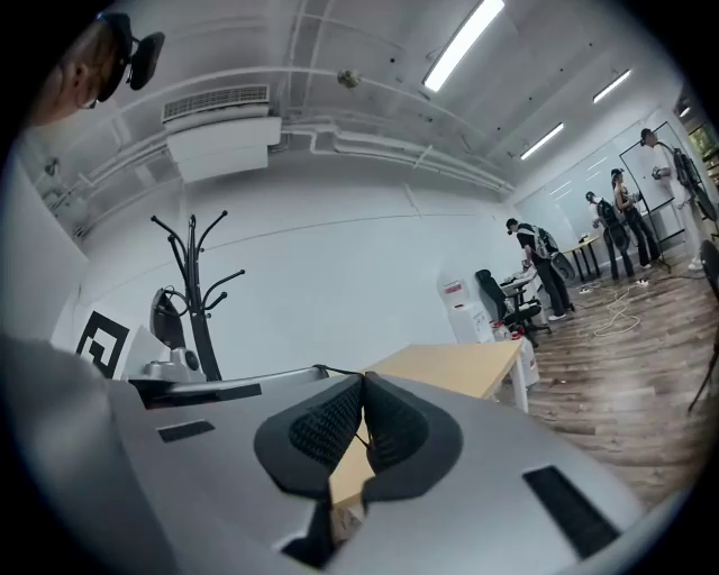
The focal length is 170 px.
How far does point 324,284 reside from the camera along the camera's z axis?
1.575m

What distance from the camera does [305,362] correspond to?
4.313ft

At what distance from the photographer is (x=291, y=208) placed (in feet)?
5.433

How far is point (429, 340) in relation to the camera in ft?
6.103

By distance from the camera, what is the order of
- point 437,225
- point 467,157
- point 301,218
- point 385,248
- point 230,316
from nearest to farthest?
point 230,316 < point 301,218 < point 385,248 < point 437,225 < point 467,157

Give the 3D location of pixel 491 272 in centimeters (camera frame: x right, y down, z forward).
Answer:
(252.3, -36.4, 289.8)

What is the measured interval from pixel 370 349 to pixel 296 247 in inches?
47.86

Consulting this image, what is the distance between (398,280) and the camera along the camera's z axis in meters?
1.928

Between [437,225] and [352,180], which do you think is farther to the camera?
[437,225]

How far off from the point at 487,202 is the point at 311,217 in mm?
5121

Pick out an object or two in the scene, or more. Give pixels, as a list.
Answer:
- coat rack (200,304)

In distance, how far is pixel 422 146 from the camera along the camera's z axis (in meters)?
2.063

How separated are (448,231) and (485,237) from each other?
1.429 metres

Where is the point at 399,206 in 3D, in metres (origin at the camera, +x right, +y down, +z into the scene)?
(0.527, -1.253, 2.339)

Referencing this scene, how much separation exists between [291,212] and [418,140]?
2357 millimetres

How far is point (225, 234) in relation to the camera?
1313 millimetres

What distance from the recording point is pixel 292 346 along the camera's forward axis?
131.5 centimetres

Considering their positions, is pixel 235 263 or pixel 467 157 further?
pixel 467 157
